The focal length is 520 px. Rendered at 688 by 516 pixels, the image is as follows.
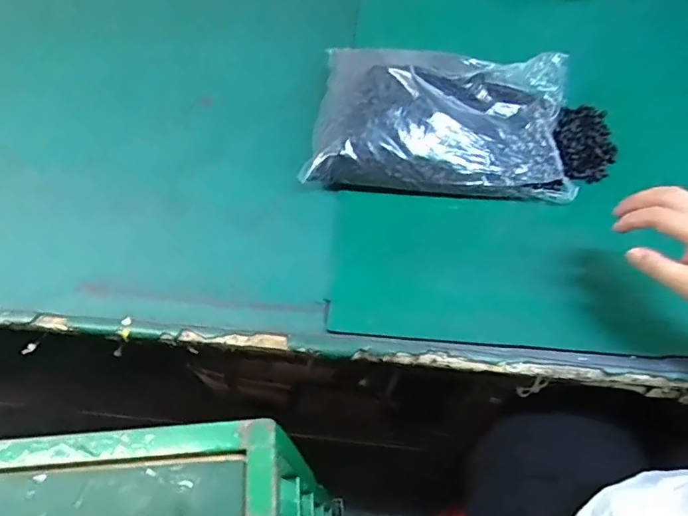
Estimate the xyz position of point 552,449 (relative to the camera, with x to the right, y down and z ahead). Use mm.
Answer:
(227, 209, 566)

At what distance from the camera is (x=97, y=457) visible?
0.364 m

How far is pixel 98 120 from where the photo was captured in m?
0.800

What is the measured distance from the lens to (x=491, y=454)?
573 millimetres

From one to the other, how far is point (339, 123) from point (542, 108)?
0.243 m

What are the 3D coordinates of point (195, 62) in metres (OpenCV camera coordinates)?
(-0.235, -0.308, 0.819)

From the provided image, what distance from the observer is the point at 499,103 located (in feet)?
2.002

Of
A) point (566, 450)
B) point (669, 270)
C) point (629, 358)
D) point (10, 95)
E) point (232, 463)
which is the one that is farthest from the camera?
point (10, 95)

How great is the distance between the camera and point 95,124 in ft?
2.623

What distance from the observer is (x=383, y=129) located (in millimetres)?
576

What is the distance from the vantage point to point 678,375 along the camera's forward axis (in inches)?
19.62

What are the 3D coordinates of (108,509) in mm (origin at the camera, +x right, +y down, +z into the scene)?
(-161, 171, 353)

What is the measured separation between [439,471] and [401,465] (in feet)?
0.228

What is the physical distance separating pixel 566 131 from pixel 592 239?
6.23 inches

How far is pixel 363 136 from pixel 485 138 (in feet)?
0.463

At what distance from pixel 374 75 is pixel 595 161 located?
0.285 meters

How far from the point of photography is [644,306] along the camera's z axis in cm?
52.2

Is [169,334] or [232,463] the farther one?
[169,334]

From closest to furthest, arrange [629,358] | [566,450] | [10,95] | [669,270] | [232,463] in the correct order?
[232,463]
[669,270]
[629,358]
[566,450]
[10,95]

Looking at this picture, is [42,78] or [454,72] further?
[42,78]

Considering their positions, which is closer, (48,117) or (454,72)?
(454,72)

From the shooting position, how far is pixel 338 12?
875 millimetres

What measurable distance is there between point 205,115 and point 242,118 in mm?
61
